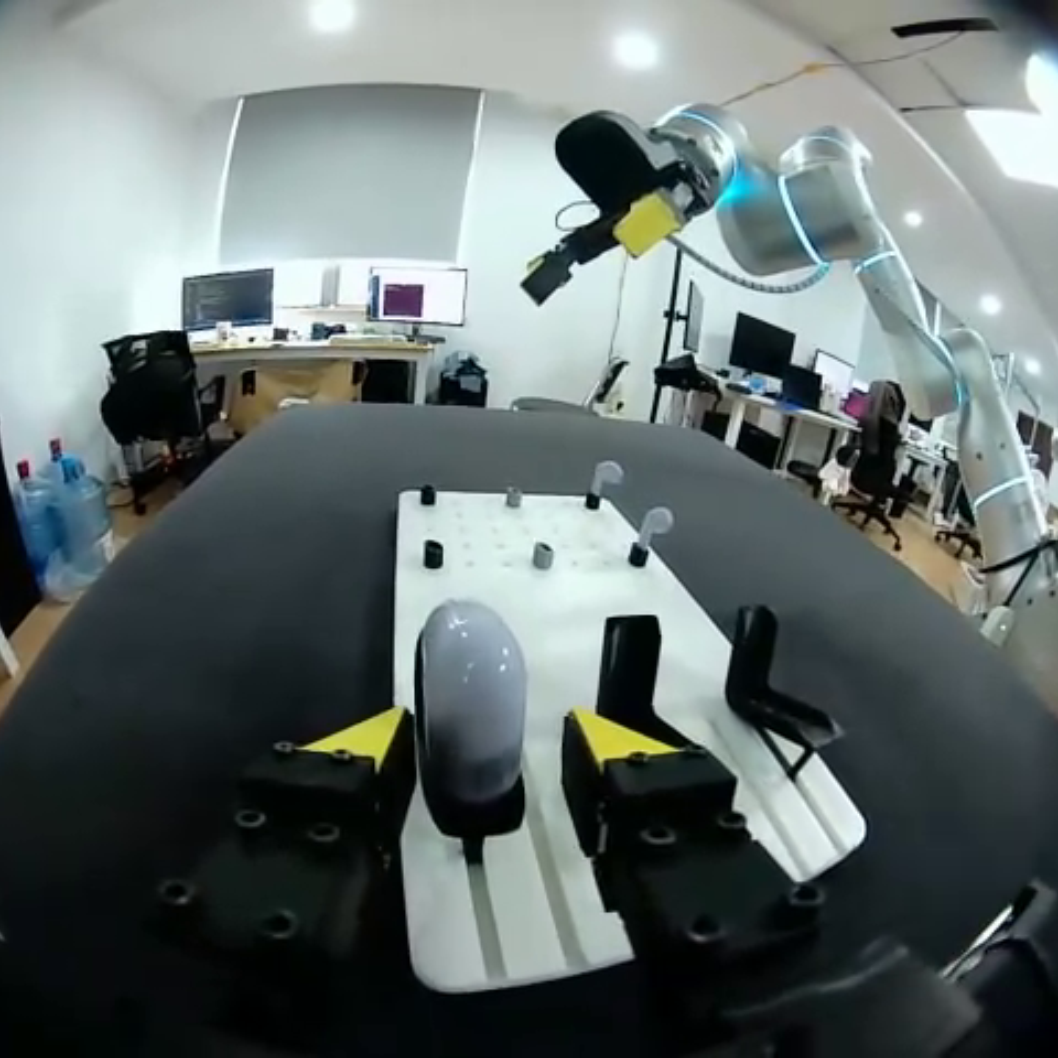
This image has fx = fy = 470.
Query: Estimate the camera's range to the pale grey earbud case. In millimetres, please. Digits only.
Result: 97
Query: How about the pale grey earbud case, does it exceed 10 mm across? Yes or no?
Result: Yes
